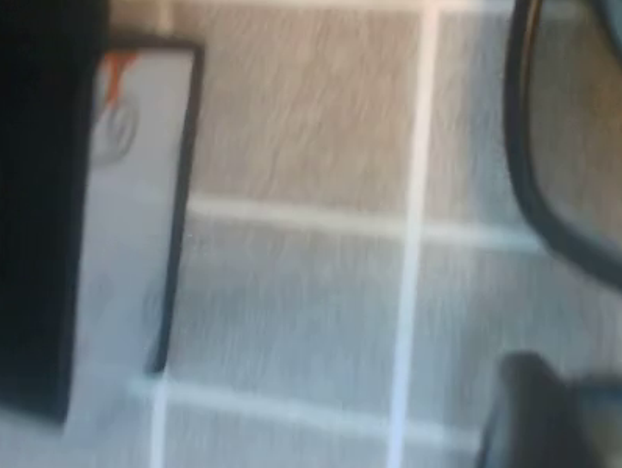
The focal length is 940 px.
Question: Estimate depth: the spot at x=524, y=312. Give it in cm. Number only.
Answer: 16.6

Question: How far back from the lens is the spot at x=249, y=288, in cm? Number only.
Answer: 18.0

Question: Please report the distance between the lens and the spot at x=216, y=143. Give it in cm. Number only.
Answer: 17.6

